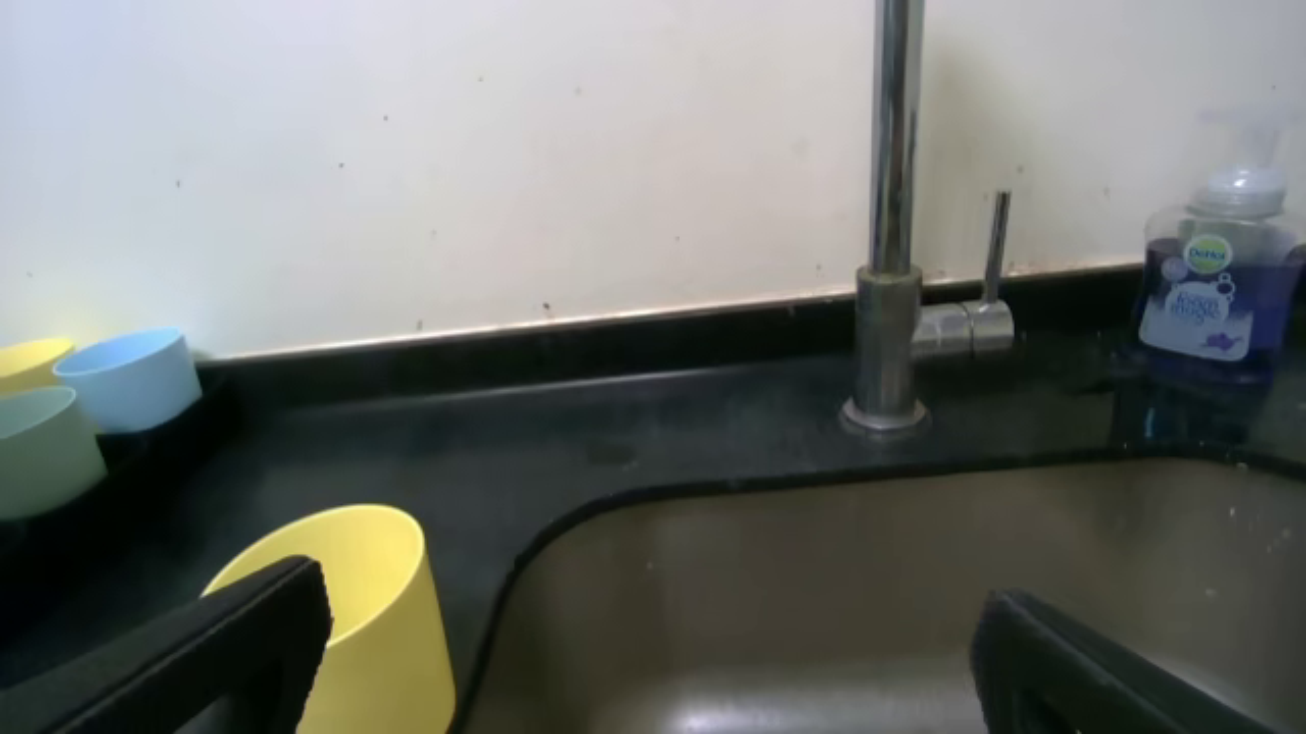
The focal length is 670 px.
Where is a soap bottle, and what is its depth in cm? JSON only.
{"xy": [1227, 253], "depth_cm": 38.5}
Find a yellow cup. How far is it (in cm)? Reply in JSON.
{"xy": [382, 684], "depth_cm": 21.2}
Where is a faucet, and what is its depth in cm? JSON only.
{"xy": [968, 327], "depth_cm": 37.8}
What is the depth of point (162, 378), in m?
0.438
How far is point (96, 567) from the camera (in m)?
0.369
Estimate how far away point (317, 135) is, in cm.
43.8
